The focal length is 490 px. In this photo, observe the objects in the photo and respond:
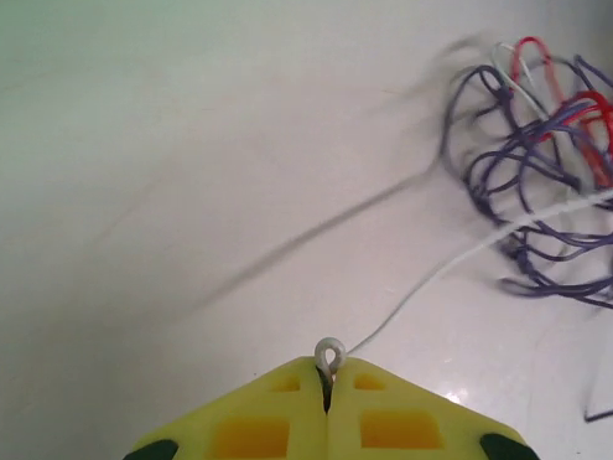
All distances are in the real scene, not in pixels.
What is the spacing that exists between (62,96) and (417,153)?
11.7 centimetres

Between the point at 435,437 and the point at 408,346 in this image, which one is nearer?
the point at 435,437

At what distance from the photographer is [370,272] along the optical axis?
0.521 feet

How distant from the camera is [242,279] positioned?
143mm

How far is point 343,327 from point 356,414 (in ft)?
0.262

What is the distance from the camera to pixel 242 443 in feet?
0.246

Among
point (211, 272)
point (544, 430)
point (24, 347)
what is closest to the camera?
point (24, 347)

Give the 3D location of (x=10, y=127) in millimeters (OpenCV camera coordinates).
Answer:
(-78, -27, 128)

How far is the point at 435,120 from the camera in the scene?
7.19 inches

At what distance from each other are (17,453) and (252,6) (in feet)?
0.473

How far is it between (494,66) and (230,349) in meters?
0.158

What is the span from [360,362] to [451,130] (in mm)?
122

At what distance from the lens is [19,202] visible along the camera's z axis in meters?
0.125

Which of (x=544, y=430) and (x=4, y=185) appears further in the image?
(x=544, y=430)

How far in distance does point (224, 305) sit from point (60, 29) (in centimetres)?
9.2

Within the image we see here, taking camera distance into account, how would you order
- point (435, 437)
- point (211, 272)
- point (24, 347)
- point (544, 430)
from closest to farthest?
point (435, 437), point (24, 347), point (211, 272), point (544, 430)

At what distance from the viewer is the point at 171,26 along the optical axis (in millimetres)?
151

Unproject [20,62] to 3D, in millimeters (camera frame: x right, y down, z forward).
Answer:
(-78, -46, 132)

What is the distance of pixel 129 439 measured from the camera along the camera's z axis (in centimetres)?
12.4

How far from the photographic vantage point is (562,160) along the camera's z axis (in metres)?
0.204

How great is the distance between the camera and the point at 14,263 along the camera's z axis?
0.122 m

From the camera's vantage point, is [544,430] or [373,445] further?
[544,430]

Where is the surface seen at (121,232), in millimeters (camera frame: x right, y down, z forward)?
(-50, 1, 133)
